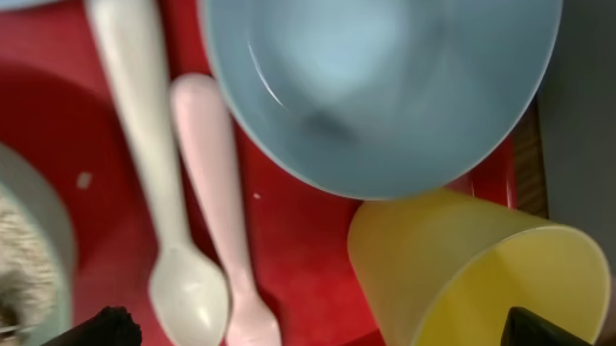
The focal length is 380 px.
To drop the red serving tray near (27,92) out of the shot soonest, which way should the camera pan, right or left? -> right
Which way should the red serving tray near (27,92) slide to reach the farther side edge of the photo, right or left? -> right
